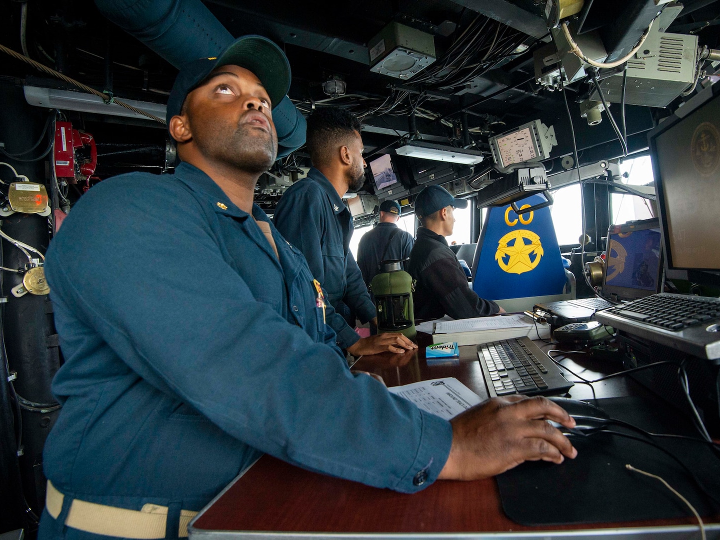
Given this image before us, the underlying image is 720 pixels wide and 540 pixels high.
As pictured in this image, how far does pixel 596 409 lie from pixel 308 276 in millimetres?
795

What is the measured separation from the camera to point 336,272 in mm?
2029

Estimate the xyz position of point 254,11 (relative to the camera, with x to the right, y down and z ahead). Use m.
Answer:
(-0.59, -1.44, 2.19)

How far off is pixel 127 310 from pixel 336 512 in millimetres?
379

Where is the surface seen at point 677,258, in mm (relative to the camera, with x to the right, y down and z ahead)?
(906, -33, 1078)

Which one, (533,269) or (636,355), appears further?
(533,269)

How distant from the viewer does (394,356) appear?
137cm

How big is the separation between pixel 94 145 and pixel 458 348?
317 cm

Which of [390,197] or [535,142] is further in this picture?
[390,197]

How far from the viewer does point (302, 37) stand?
2.42 meters

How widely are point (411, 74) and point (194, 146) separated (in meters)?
1.85

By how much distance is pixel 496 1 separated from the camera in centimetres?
189

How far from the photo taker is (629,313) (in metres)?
0.87

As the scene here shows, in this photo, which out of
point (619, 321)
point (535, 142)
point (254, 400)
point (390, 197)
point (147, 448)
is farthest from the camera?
point (390, 197)

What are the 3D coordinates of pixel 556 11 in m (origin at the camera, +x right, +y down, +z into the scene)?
(0.63, -0.83, 1.22)

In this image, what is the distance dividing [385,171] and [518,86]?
190 cm

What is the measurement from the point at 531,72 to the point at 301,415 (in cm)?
359

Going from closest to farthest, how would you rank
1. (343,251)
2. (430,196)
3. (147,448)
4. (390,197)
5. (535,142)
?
(147,448)
(343,251)
(430,196)
(535,142)
(390,197)

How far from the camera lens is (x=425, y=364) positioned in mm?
1177

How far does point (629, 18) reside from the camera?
46.2 inches

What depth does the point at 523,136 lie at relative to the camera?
11.5 feet

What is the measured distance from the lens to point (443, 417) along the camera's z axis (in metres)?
0.70

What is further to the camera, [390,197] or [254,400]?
[390,197]
